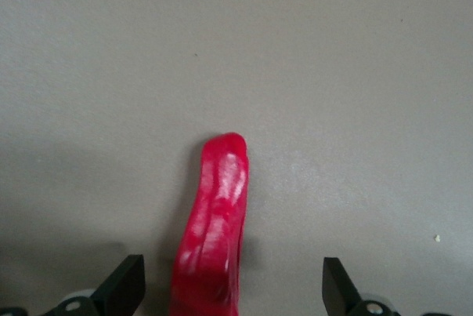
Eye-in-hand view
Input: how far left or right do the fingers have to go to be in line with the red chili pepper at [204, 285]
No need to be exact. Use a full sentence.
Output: The lateral move that lines the hand up with the red chili pepper is 13 mm left.
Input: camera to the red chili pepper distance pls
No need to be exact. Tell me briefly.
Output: The red chili pepper sits 149 mm from the camera.
